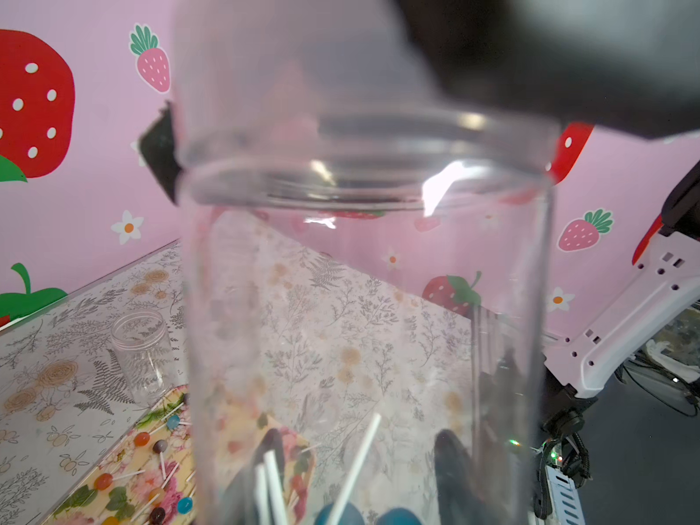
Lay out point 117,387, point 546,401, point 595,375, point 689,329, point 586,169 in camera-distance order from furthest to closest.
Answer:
point 689,329
point 586,169
point 117,387
point 546,401
point 595,375

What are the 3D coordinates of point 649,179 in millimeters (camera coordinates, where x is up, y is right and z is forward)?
(136, 522, 492)

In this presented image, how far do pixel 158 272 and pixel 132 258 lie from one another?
0.065 metres

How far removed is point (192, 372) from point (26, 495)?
0.202 metres

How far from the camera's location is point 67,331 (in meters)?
0.467

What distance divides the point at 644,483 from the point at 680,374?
34.3 cm

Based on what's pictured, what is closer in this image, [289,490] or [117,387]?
[289,490]

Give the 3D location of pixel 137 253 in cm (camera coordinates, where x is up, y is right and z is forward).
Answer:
(1.7, -43.7, 62.5)

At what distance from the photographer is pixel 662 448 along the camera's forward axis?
18.38 inches

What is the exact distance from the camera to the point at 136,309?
20.58 inches

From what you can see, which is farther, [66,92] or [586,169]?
[586,169]

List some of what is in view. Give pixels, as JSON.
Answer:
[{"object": "clear plastic jar", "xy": [361, 295]}]

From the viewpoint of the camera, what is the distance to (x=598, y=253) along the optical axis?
0.571m

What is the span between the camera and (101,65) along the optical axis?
487mm

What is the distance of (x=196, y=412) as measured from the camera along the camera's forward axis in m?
0.307

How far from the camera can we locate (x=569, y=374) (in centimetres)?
35.0

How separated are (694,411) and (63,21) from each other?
123.5 centimetres

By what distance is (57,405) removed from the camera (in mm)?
379
